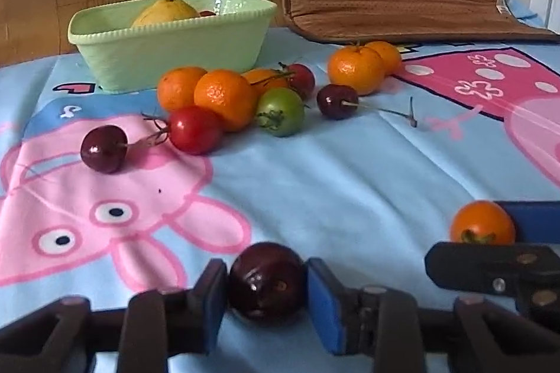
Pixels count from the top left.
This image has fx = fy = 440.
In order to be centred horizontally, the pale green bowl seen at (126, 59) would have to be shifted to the right.
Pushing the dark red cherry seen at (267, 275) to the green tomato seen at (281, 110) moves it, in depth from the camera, farther
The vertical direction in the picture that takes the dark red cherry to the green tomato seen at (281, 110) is up.
